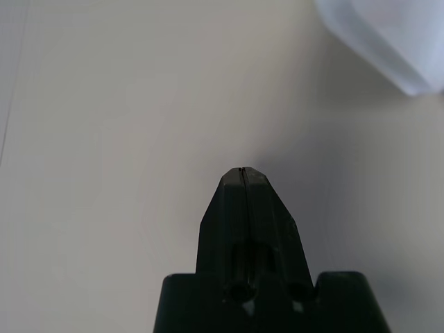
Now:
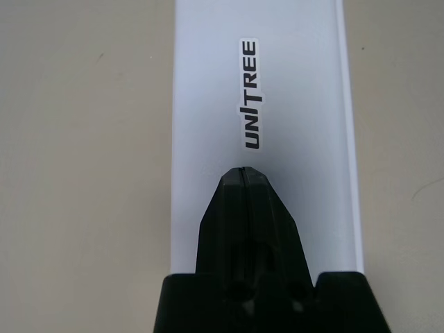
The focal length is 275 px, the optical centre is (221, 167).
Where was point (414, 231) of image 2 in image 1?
out of view
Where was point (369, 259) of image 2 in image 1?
out of view
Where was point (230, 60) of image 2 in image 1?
out of view
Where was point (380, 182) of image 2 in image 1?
out of view
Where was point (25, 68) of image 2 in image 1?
out of view
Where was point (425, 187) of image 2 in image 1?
out of view
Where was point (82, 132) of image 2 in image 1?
out of view
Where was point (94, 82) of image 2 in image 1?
out of view
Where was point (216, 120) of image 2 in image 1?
out of view
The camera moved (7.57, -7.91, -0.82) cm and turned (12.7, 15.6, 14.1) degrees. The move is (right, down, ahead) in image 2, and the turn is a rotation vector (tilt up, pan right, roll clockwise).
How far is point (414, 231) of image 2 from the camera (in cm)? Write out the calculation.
In image 1: out of view, so can't triangulate
Depth ≈ 12.2 cm
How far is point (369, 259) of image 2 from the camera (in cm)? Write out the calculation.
In image 1: out of view, so can't triangulate
Depth ≈ 12.5 cm
